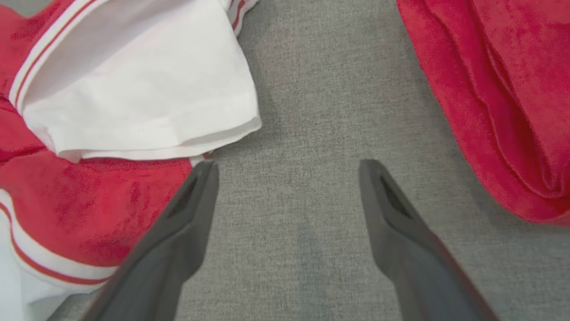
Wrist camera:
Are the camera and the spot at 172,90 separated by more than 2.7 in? Yes
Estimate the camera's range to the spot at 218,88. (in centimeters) 16.2 cm
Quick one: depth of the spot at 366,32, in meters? 0.185 m
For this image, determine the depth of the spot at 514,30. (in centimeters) 12.1 cm
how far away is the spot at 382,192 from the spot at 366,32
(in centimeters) 12.6 cm
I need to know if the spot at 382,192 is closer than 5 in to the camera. Yes
